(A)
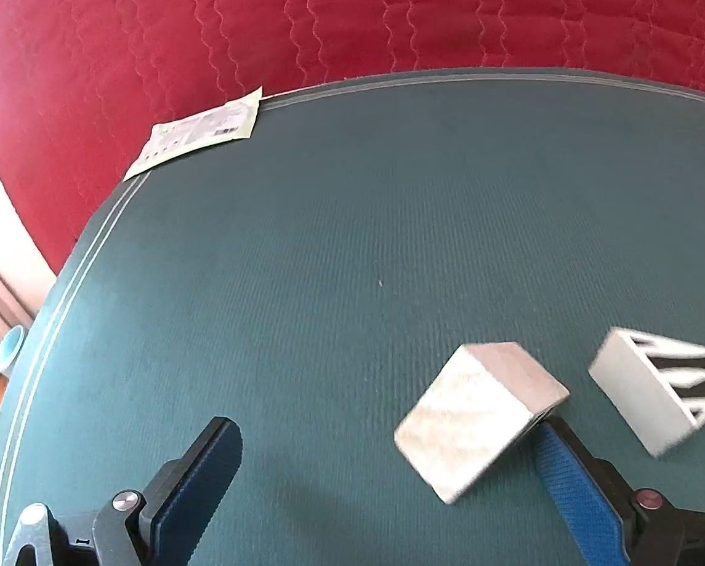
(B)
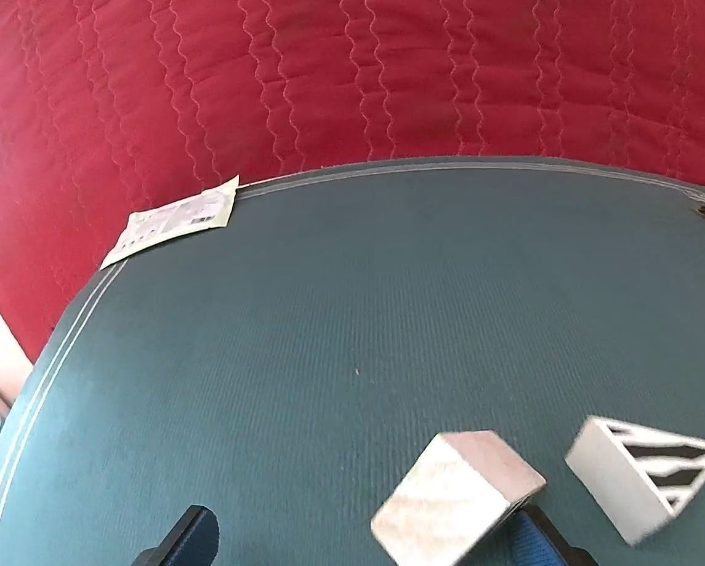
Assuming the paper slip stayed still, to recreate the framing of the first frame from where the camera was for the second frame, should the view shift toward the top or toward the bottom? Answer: Toward the bottom.
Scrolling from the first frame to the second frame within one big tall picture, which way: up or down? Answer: Up.
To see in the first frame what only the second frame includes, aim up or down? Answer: Up.
